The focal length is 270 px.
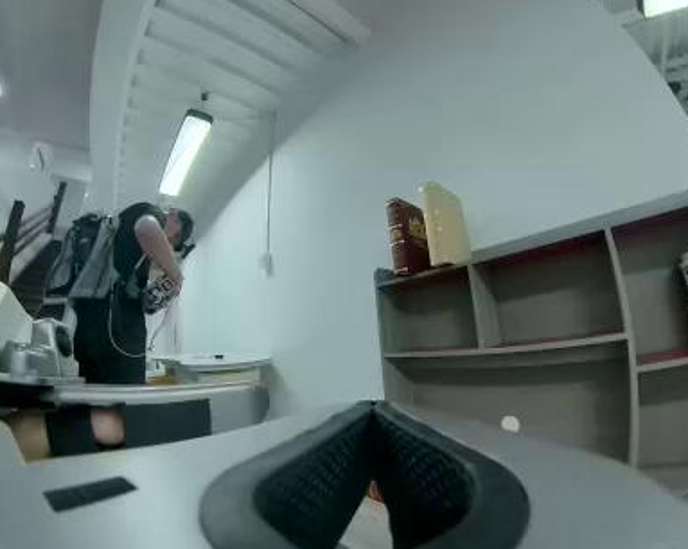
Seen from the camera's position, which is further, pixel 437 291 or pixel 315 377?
pixel 315 377

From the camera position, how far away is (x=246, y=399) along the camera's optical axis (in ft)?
0.36

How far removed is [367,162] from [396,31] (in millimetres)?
774

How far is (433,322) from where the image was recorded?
79.7 centimetres

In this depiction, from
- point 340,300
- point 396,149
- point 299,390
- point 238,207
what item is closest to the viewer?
point 396,149

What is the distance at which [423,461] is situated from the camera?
0.08 metres

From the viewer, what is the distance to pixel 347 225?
1.16m

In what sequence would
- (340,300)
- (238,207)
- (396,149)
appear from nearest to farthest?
(396,149), (340,300), (238,207)

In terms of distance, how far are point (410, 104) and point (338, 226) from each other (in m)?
0.60

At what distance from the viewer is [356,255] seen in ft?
3.60

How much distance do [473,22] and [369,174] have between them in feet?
2.56

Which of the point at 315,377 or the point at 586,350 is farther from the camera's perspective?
the point at 315,377

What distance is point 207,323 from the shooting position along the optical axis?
252.8 centimetres

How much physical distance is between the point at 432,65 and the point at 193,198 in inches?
124.20

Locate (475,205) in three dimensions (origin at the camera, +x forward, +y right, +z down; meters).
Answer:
(0.731, 0.387, -0.207)

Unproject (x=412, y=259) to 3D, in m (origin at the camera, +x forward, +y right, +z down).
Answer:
(0.714, 0.183, -0.041)

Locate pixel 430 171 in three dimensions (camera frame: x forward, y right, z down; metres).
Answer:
(0.863, 0.291, -0.358)

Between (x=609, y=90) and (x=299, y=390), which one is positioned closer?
(x=609, y=90)

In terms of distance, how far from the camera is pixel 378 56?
115.5 centimetres

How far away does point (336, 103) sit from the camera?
1355 millimetres

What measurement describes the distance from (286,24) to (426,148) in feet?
4.48

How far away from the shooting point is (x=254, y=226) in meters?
1.92

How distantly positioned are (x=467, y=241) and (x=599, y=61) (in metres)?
0.68
